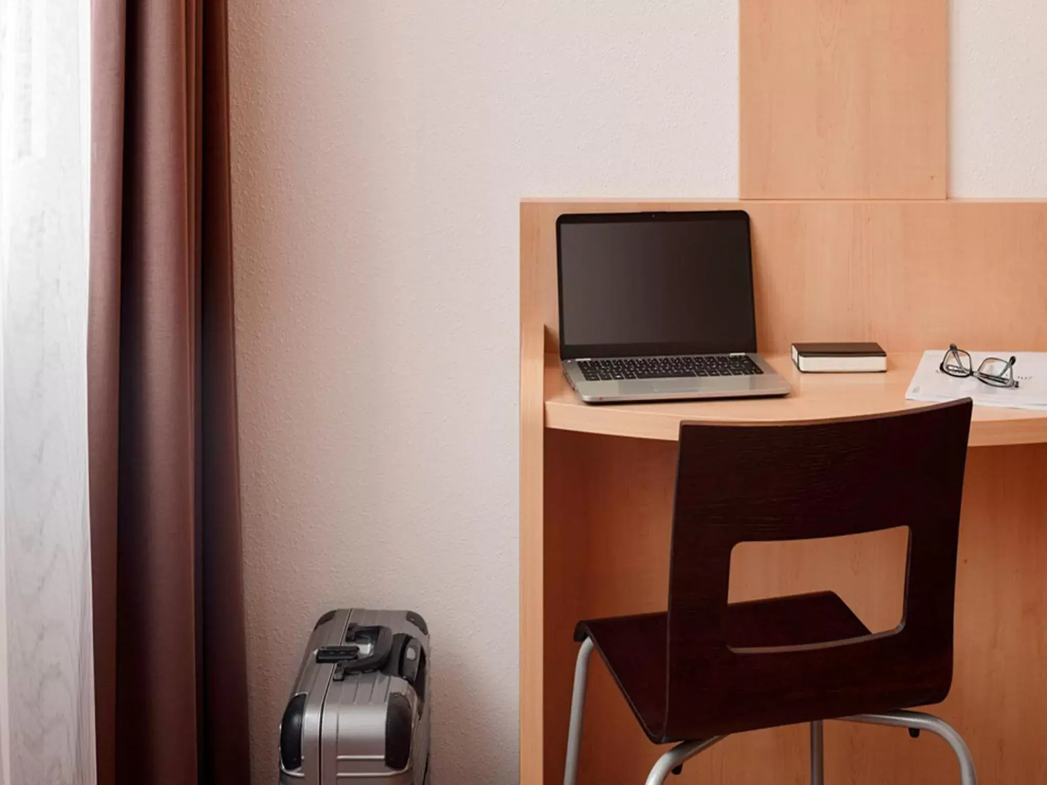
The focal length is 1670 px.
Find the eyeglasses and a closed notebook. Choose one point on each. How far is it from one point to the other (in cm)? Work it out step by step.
Eyeglasses: pixel (984, 371), depth ≈ 256.7 cm
Closed notebook: pixel (839, 358), depth ≈ 262.4 cm
Offset in the image plane ≈ 21.4 cm
Depth offset = 262.4 - 256.7 = 5.7 cm
Total distance = √(offset in the image plane² + depth offset²) = √(21.4² + 5.7²) = 22.1 cm
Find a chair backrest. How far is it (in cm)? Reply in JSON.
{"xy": [813, 507], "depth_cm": 209.5}
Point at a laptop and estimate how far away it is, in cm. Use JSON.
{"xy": [659, 307], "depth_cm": 270.8}
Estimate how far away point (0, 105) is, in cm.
210.6
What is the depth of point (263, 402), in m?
2.858
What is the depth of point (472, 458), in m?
2.870
